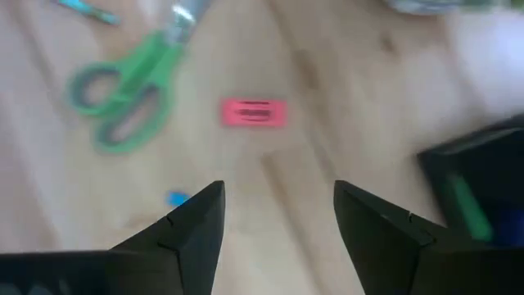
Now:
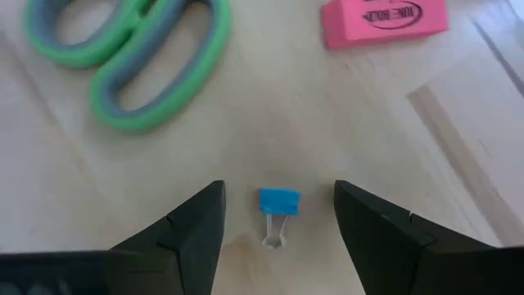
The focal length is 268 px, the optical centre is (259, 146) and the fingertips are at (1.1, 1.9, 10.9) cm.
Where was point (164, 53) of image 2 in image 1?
[135, 113]
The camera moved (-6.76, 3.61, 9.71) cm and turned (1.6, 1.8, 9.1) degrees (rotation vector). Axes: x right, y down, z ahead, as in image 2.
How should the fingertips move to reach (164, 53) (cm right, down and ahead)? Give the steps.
In image 1: (135, 113)
Lens distortion: small
Without the rotation = (135, 113) rotated by (-1.6, -1.8, -9.1) degrees = (122, 141)
Shift in y = 141 − 53 = 88 px
Pixels from centre = 141 − 146 = -5 px
Depth = (focal length × move down − pixels from centre × move ahead) ÷ shift = (268 × 3.61 − (-5) × 9.71) ÷ 88 = (967.48 − (-48.55)) ÷ 88 = 1016.03 ÷ 88 = 11.5 cm
Right of the camera = (x − centre x) × depth ÷ focal length = (164 − 259) × 11.5 ÷ 268 = -4.1 cm
Down from the camera = (y − centre y) × depth ÷ focal length = (53 − 146) × 11.5 ÷ 268 = -4.0 cm
From the fingertips = (right, down, depth) − fingertips = (-4.1, -4.0, 11.5) − (1.1, 1.9, 10.9) = (-5.2, -5.9, 0.6) cm
Between the fingers? no
